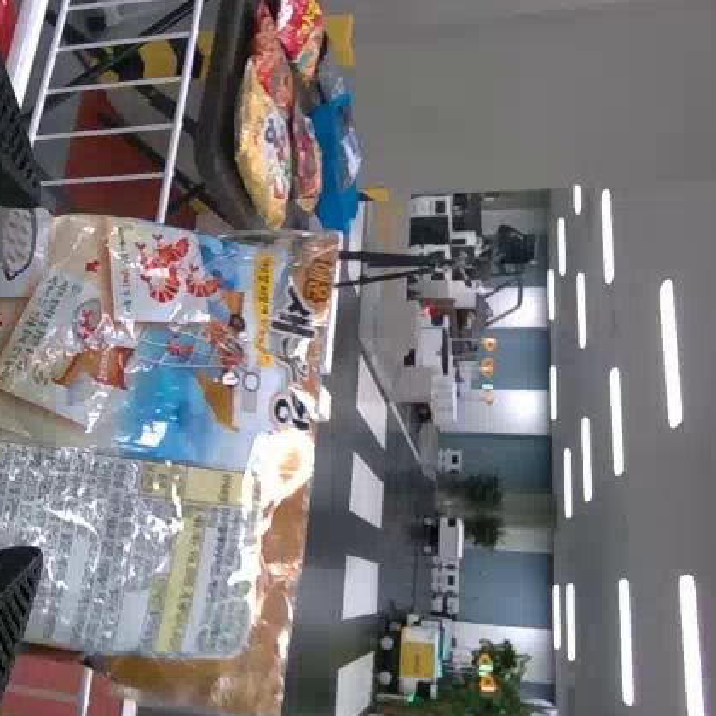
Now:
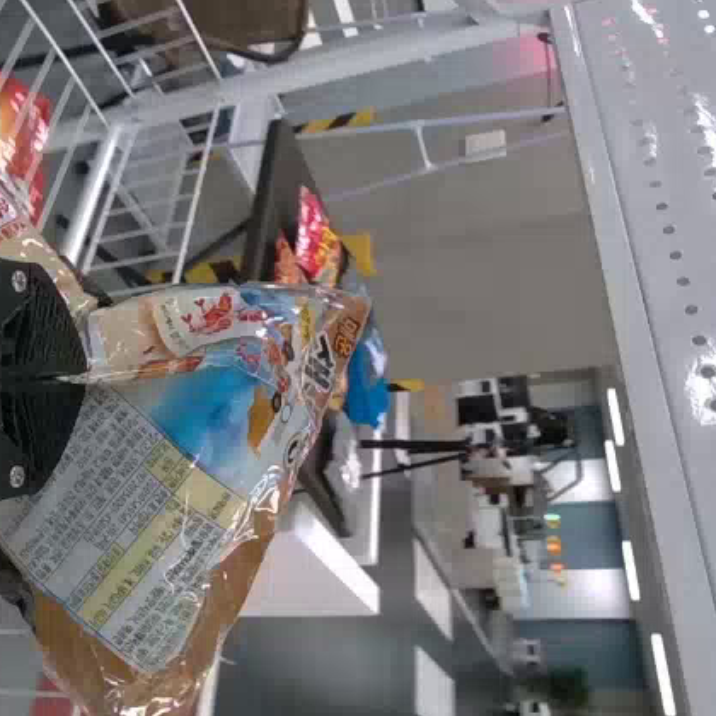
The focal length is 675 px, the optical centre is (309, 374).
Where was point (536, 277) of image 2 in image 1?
[525, 82]
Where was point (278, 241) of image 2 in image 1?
[258, 8]
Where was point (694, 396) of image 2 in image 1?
out of view
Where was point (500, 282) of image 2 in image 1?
[487, 85]
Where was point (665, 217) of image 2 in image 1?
out of view
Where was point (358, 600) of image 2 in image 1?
hidden
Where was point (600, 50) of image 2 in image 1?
out of view
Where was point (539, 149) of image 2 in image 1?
out of view
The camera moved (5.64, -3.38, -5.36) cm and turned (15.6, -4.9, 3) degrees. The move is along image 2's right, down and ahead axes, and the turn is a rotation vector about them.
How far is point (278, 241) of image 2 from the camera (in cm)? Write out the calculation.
Match in image 1: (258, 8)
Lens distortion: small
Without the rotation = (258, 8) rotated by (-15.6, 4.9, -3) degrees = (306, 222)
Parallax in x = 306 - 278 = 28 px
Pixels from centre = 306 - 309 = -3 px
Depth = (focal length * move right - pixels from centre * move ahead) / parallax = (675 * 5.64 - (-3) * (-5.36)) / 28 = (3807 - 16.08) / 28 = 3790.92 / 28 = 135.4 cm
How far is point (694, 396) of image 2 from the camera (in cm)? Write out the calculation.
Match in image 1: out of view, so can't triangulate
Estimated depth ≈ 27.4 cm
